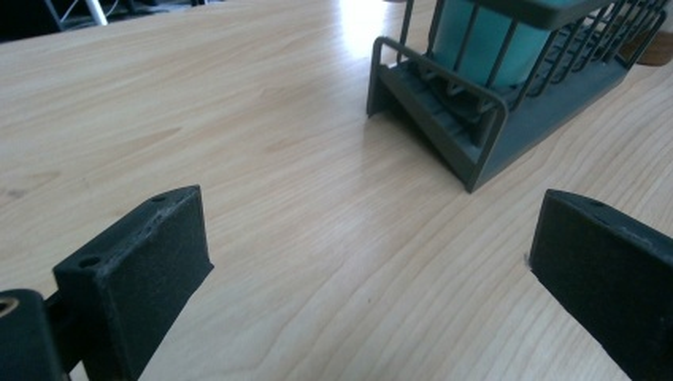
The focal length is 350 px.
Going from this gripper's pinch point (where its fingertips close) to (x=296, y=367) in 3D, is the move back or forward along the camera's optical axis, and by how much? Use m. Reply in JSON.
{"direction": "forward", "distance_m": 0.024}

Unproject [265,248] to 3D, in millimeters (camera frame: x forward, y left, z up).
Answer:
(174, 36, -29)

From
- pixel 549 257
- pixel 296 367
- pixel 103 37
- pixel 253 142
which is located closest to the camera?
pixel 549 257

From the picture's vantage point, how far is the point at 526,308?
0.16 m

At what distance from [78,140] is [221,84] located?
105 millimetres

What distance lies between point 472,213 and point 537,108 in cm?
10.0

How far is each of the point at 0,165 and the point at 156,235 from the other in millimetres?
213

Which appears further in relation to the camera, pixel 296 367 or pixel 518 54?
pixel 518 54

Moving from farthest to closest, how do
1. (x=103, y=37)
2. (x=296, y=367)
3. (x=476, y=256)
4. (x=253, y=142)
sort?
1. (x=103, y=37)
2. (x=253, y=142)
3. (x=476, y=256)
4. (x=296, y=367)

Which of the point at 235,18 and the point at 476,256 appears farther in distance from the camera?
the point at 235,18

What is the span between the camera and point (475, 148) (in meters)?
0.20

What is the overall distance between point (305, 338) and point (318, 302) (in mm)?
17

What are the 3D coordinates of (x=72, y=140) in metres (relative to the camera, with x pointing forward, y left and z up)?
(0.221, 0.171, 0.033)

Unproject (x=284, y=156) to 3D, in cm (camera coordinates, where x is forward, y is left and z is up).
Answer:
(22.0, 3.3, 2.2)

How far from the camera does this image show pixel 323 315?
153 mm

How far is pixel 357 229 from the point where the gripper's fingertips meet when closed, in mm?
73

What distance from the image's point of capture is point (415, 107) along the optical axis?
214mm

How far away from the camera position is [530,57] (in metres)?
0.19

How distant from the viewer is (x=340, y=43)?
1.092 feet

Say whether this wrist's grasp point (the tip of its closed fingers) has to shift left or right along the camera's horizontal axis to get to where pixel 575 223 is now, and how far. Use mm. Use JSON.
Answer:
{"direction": "right", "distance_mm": 42}

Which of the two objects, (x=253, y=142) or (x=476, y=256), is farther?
(x=253, y=142)

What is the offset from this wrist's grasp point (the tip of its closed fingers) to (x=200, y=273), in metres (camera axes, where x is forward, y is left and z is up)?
(-0.030, 0.043, -0.013)

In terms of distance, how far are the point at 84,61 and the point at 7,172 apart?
133mm

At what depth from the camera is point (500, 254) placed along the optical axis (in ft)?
0.59

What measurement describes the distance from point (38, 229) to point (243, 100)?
0.481 ft

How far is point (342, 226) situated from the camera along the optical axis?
0.609 feet

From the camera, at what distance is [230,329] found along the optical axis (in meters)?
0.15
